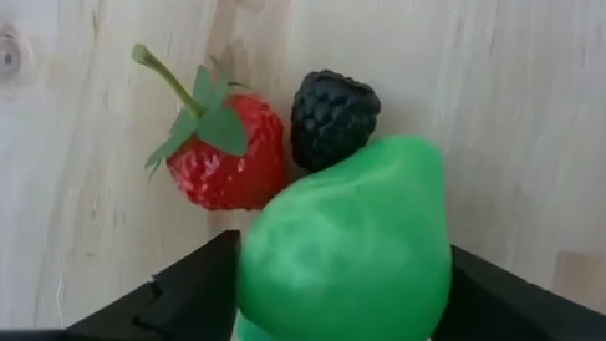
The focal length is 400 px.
Could you estimate how far the green pear-shaped toy fruit at x=342, y=260 is from the camera? 7.8 centimetres.
Depth estimate for the black berry at x=332, y=115, please. 10.1 centimetres.
Distance of the red strawberry at x=219, y=163 from the lens? 10.1 centimetres.
So how far away from us is the surface at x=463, y=91 in this picture? 12.0 centimetres.
distance from camera to the surface at x=227, y=146? 10.1 centimetres.
The surface at x=242, y=101 and the surface at x=472, y=270: which one is nearer to the camera? The surface at x=472, y=270.
Depth of the surface at x=210, y=268 from the viewer? 8.0 centimetres.
What's the distance from my viewpoint to the surface at x=307, y=59? 12.0 centimetres.
